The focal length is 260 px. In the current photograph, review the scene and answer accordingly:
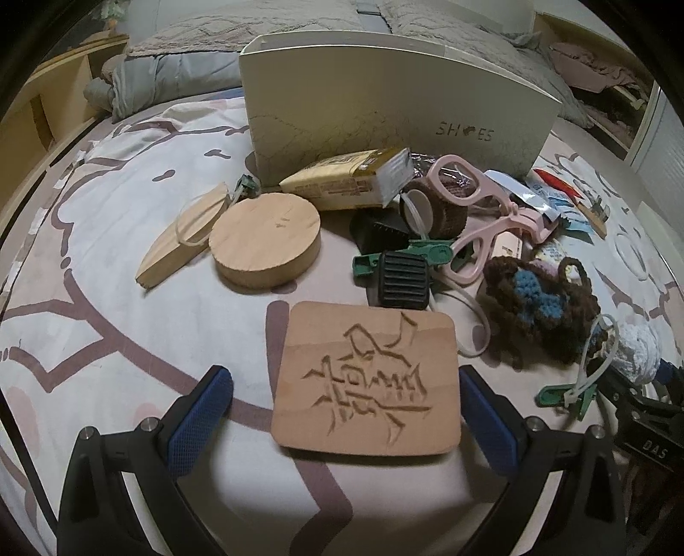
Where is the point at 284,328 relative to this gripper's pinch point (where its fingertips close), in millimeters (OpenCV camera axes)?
(-27, -18, -6)

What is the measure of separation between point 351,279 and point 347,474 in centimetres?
9.7

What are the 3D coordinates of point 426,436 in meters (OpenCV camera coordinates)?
(0.033, 0.054, 0.084)

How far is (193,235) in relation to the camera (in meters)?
0.139

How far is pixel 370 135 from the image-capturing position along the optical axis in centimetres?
17.5

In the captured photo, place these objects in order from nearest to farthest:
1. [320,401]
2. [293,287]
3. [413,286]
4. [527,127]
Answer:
[320,401], [413,286], [293,287], [527,127]

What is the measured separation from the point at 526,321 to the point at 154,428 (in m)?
0.152

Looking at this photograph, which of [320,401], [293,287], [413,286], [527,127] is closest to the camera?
[320,401]

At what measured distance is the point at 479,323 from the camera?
0.127 m

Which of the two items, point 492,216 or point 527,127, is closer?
point 492,216

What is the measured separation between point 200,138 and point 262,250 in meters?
0.245

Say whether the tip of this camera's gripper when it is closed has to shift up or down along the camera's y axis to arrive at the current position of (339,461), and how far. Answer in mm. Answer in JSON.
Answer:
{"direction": "down", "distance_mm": 33}

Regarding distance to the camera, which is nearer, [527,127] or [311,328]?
[311,328]

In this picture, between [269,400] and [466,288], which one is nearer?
[269,400]

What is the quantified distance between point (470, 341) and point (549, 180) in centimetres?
27.6

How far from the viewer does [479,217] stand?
14.8cm

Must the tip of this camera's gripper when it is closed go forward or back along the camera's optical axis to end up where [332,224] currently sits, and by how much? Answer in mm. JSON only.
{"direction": "forward", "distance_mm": 35}

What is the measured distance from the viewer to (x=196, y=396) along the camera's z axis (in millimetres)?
80

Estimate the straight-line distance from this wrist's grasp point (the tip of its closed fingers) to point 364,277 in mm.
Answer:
47

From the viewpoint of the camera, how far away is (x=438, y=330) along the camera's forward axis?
0.107 meters

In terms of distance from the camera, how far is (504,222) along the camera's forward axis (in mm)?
142

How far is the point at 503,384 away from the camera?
0.350 ft

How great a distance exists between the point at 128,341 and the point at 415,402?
15.0cm

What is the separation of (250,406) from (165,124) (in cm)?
38.8

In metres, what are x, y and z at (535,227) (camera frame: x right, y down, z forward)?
(0.128, -0.043, 0.133)

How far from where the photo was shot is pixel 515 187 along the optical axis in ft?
0.507

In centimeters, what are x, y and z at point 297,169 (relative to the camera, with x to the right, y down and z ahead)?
(-3.4, -9.9, 19.2)
